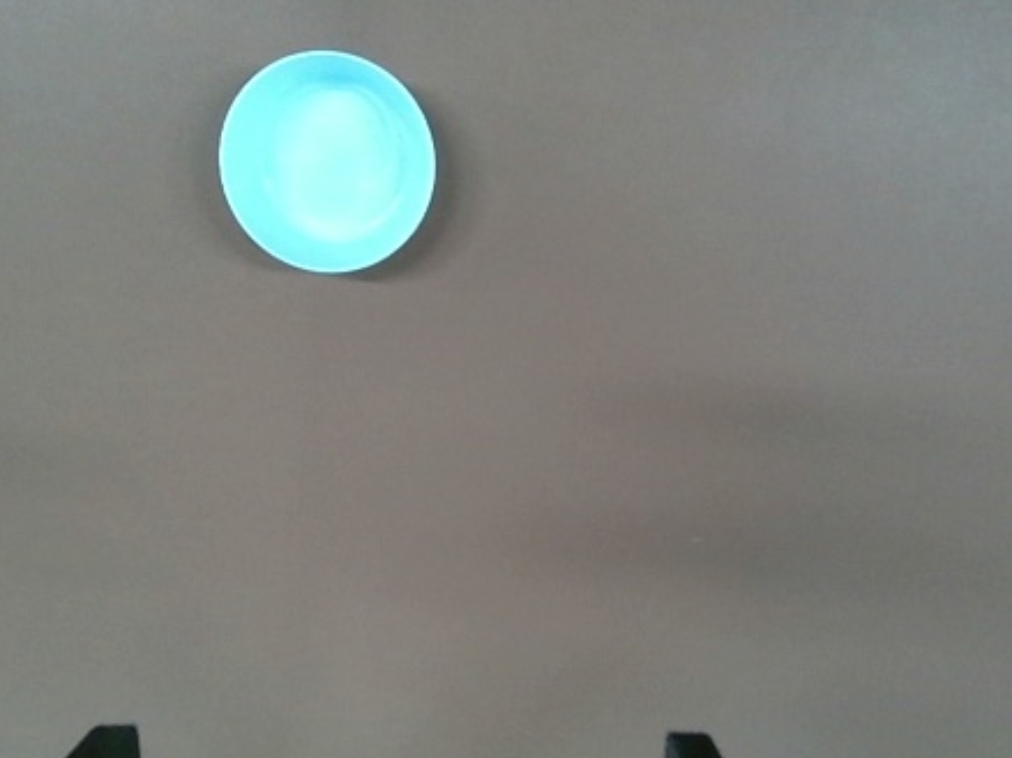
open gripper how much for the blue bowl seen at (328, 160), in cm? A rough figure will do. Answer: 12cm
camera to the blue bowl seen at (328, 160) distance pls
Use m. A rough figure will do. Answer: 0.53m
